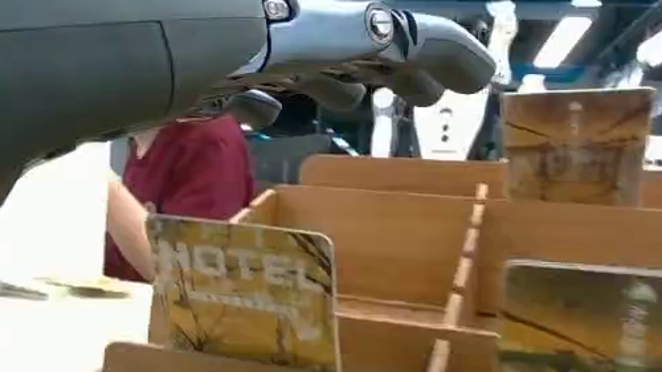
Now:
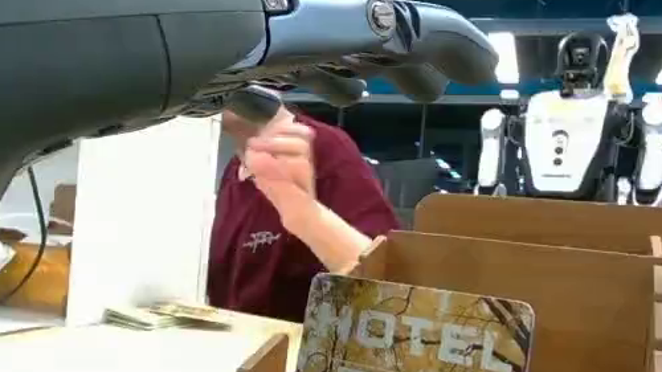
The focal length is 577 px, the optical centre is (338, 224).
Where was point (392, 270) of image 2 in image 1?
[279, 216]
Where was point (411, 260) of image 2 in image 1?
[295, 207]
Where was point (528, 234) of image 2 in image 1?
[387, 186]
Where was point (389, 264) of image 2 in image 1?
[278, 211]
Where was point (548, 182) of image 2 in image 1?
[436, 157]
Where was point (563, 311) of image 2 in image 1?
[410, 243]
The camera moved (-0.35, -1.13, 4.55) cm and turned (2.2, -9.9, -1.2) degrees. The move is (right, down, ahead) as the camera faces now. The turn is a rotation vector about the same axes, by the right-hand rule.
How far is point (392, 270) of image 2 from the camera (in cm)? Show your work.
Same point in image 1: (279, 216)
Lens distortion: small
With the camera's turn undone = (279, 216) rotated by (-2.2, 9.9, 1.2) degrees = (379, 238)
Shift in y = 238 - 270 = -32 px
Pixels from centre = 238 - 224 = 14 px
Depth = (focal length * move down - pixels from centre * move ahead) / shift = (577 * (-1.13) - 14 * 4.55) / (-32) = (-652.01 - 63.7) / (-32) = -715.71 / (-32) = 22.4 cm
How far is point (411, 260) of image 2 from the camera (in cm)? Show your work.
Same point in image 1: (295, 207)
Lens distortion: small
With the camera's turn undone = (295, 207) rotated by (-2.2, 9.9, 1.2) degrees = (395, 229)
Shift in y = 229 - 260 = -31 px
Pixels from centre = 229 - 224 = 5 px
Depth = (focal length * move down - pixels from centre * move ahead) / shift = (577 * (-1.13) - 5 * 4.55) / (-31) = (-652.01 - 22.75) / (-31) = -674.76 / (-31) = 21.8 cm
